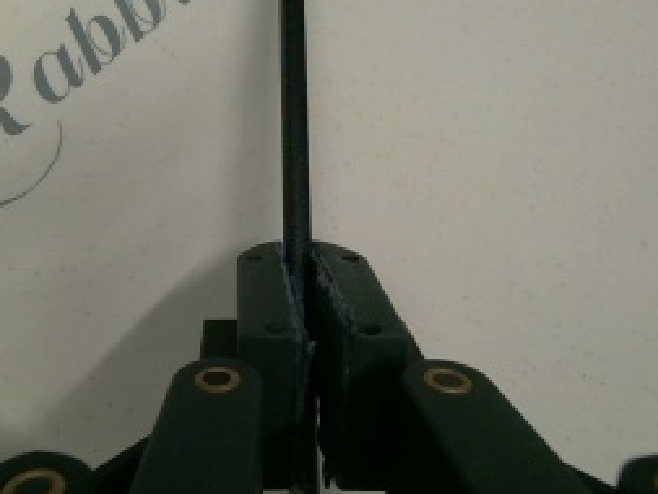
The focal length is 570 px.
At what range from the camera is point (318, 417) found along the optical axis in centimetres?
8.8

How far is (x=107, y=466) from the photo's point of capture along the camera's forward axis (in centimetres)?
6.1

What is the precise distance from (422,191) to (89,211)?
0.07 meters

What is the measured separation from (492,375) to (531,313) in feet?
0.06

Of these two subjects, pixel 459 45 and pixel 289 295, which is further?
pixel 459 45

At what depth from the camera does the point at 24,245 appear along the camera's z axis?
0.11m

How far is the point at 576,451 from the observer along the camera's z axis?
0.12 m

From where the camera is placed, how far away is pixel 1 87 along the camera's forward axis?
0.12m

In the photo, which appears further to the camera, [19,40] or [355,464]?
[19,40]

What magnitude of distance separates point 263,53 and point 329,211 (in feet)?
0.15

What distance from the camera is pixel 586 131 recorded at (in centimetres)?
15.5

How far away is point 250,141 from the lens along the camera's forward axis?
12.9 centimetres

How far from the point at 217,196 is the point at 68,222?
0.104 feet

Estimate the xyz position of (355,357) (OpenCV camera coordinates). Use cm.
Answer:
(0.3, 1.5, 7.6)

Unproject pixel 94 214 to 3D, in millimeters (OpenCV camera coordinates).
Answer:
(-49, -7, 113)

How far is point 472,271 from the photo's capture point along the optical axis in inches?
5.18

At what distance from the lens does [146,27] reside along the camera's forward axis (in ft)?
0.43

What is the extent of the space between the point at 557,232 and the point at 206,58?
93 millimetres

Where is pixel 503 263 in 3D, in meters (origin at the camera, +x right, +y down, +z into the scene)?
(0.039, 0.004, 0.134)

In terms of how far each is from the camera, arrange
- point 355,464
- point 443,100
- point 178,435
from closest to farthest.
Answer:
point 178,435
point 355,464
point 443,100

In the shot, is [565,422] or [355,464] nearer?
[355,464]

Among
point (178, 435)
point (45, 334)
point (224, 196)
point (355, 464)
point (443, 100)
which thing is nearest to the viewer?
point (178, 435)

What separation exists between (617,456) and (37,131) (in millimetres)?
141
